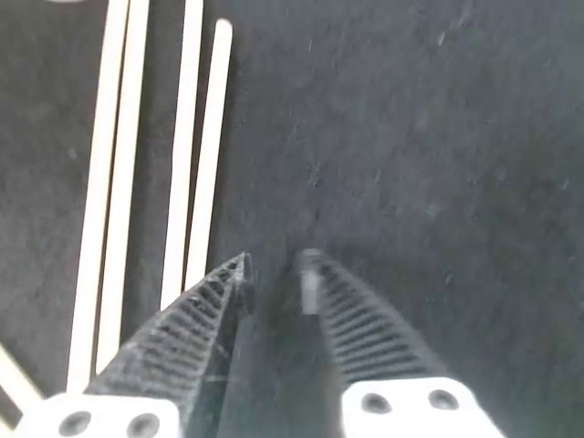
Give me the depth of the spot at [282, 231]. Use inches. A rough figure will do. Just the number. 6
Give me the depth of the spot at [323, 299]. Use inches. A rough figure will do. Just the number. 4
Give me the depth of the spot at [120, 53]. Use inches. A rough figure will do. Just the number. 6
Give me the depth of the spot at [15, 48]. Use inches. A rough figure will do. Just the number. 6
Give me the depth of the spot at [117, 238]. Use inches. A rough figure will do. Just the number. 6
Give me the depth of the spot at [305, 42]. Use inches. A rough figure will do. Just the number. 6
